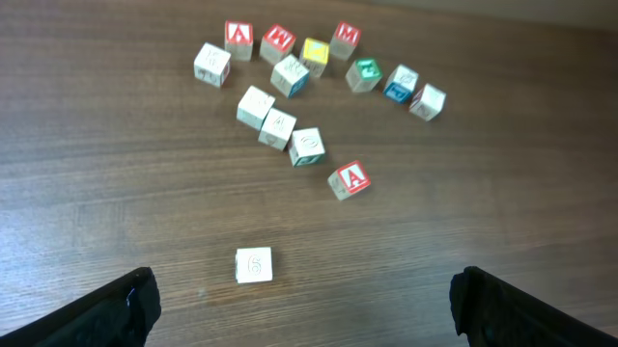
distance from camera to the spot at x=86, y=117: 31.0 centimeters.
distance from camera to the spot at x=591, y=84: 56.1 centimeters.
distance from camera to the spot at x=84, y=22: 34.2 centimeters.
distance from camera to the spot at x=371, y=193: 36.7 centimeters.
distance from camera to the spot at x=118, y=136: 31.2 centimeters.
